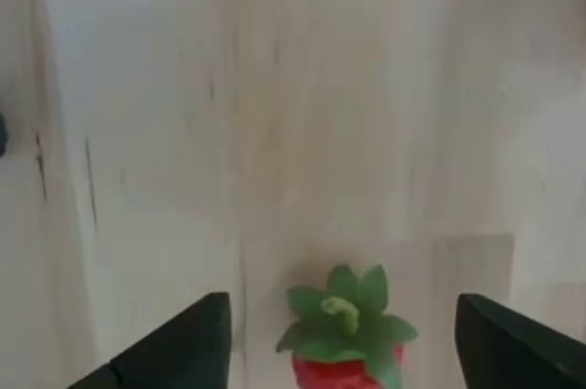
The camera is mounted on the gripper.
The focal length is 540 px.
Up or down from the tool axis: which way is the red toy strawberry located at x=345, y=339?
down
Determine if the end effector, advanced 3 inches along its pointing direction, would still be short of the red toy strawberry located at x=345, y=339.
no
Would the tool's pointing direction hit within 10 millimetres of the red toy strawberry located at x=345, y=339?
no
